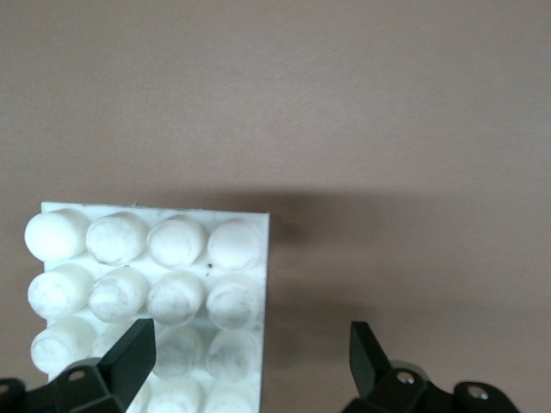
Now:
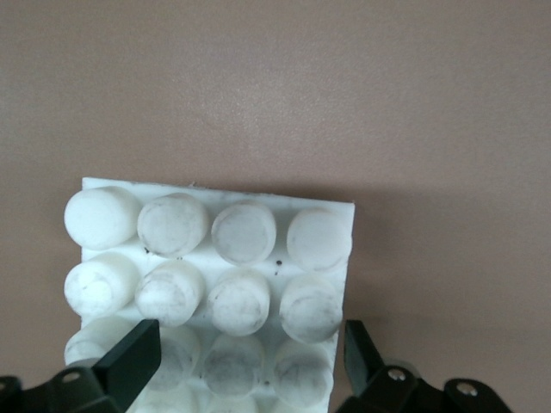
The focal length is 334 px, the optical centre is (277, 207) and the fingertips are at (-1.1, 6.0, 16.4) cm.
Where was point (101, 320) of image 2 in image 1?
[60, 320]
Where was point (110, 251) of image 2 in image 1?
[67, 263]
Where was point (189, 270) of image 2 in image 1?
[133, 275]
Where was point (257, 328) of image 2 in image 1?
[189, 320]
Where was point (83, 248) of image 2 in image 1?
[44, 261]
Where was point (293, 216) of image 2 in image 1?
[216, 226]
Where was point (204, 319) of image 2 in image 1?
[148, 315]
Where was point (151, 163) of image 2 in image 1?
[101, 187]
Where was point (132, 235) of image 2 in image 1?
[84, 249]
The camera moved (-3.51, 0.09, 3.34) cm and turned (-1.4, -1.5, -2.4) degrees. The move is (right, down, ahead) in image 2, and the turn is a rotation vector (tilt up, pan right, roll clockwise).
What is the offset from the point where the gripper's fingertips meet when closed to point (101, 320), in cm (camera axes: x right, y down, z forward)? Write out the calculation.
Same point in image 1: (60, 320)
Lens distortion: small
Without the rotation = (60, 320) rotated by (1.4, 1.5, 2.4) degrees = (70, 300)
Shift in x = 70 - 101 = -31 px
Pixels from centre = 70 - 277 = -207 px
Depth = (focal length * move right - pixels from centre * move ahead) / shift = (334 * (-3.51) - (-207) * 3.34) / (-31) = (-1172.34 - (-691.38)) / (-31) = -480.96 / (-31) = 15.5 cm
Right of the camera = (x - centre x) * depth / focal length = (101 - 277) * 15.5 / 334 = -8.2 cm
Down from the camera = (y - centre y) * depth / focal length = (320 - 207) * 15.5 / 334 = 5.2 cm
From the fingertips = (right, down, depth) - fingertips = (-8.2, 5.2, 15.5) - (-1.1, 6.0, 16.4) = (-7.1, -0.8, -0.9) cm
Between the fingers? no
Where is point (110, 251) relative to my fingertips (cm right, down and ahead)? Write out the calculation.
Same point in image 1: (67, 263)
Lens distortion: small
Without the rotation = (67, 263) rotated by (1.4, 1.5, 2.4) degrees = (78, 245)
Shift in x = 78 - 110 = -32 px
Pixels from centre = 78 - 277 = -199 px
Depth = (focal length * move right - pixels from centre * move ahead) / shift = (334 * (-3.51) - (-199) * 3.34) / (-32) = (-1172.34 - (-664.66)) / (-32) = -507.68 / (-32) = 15.9 cm
Right of the camera = (x - centre x) * depth / focal length = (110 - 277) * 15.9 / 334 = -8.0 cm
Down from the camera = (y - centre y) * depth / focal length = (251 - 207) * 15.9 / 334 = 2.1 cm
From the fingertips = (right, down, depth) - fingertips = (-8.0, 2.1, 15.9) - (-1.1, 6.0, 16.4) = (-6.9, -3.9, -0.5) cm
Between the fingers? no
